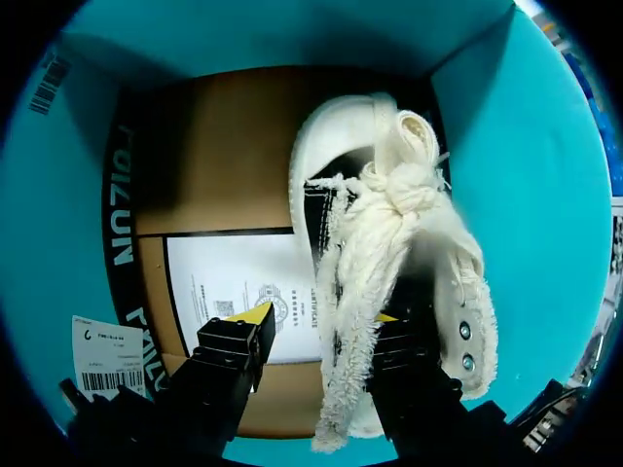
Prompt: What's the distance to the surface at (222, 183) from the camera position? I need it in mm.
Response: 136 millimeters

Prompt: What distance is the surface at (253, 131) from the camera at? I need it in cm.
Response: 13.5 centimeters

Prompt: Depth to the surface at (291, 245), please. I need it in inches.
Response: 5.6 inches

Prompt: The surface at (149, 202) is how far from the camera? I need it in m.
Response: 0.129 meters

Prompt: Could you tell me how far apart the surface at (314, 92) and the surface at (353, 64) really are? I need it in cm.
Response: 4.4 centimeters

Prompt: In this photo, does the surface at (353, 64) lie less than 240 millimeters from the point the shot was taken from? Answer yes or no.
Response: yes

